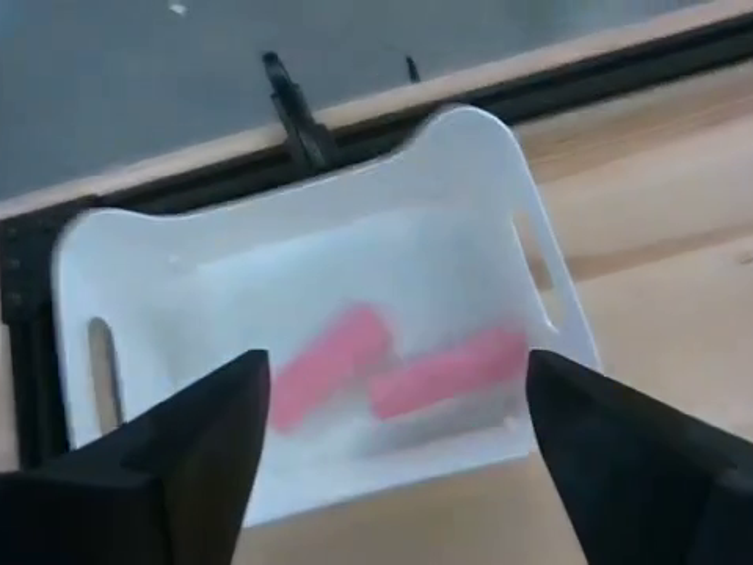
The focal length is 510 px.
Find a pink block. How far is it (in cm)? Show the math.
Pixel: (463, 369)
Opposite edges: (371, 396), (527, 345)
Size in pixels = sqrt((527 - 371)**2 + (396 - 345)**2) = 164 px
Physical size ~ 8.4 cm
Depth = focal length * physical size / size in pixels = 510 * 8.4 / 164 = 26.1 cm
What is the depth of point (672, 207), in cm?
27.2
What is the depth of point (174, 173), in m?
0.295
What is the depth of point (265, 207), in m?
0.247
